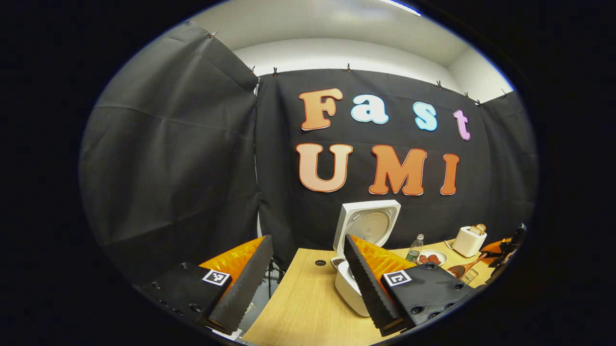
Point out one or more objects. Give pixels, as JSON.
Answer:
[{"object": "light wooden tabletop", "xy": [308, 307]}, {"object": "white rice cooker", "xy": [348, 288]}]

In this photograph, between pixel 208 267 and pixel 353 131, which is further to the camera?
pixel 353 131

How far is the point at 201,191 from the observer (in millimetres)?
498

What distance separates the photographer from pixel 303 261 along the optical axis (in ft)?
2.194

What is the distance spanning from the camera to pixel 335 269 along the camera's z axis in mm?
594

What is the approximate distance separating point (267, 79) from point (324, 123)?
2.081 feet

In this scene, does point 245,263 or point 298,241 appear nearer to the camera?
point 245,263

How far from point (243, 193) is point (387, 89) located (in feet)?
3.784

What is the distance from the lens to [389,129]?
2.510 feet

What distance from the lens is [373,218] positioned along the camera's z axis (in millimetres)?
448

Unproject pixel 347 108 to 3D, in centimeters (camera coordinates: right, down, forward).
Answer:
(24.1, -44.2, 83.2)

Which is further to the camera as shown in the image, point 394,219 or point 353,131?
point 353,131

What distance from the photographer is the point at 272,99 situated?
944 millimetres

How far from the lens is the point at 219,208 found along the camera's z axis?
59.4 cm

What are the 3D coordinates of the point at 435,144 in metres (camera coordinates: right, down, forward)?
(0.767, -0.194, 0.670)

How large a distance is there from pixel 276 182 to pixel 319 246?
583 mm

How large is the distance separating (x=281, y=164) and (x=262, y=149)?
0.171m

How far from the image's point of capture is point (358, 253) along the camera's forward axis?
104mm
